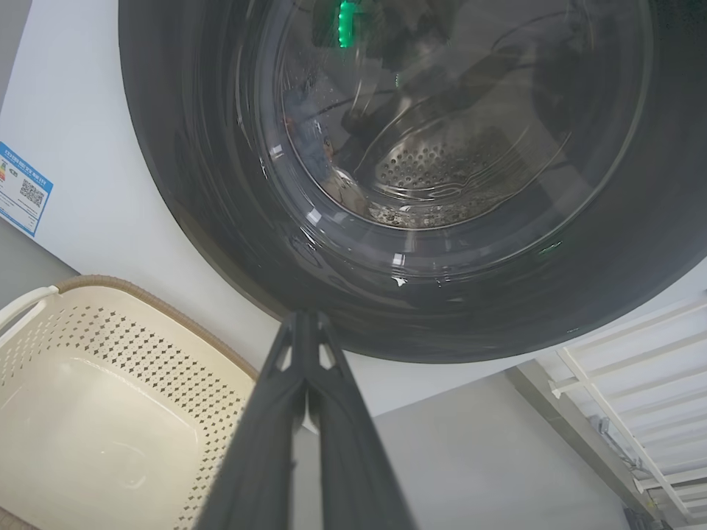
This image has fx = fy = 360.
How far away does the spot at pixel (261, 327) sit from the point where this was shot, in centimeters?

44.4cm.

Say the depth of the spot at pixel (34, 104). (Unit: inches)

11.6in.

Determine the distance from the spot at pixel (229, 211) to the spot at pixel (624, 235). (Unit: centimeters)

32.9cm.

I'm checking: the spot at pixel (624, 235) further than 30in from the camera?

Nope.

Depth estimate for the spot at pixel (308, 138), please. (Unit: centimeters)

32.6cm.

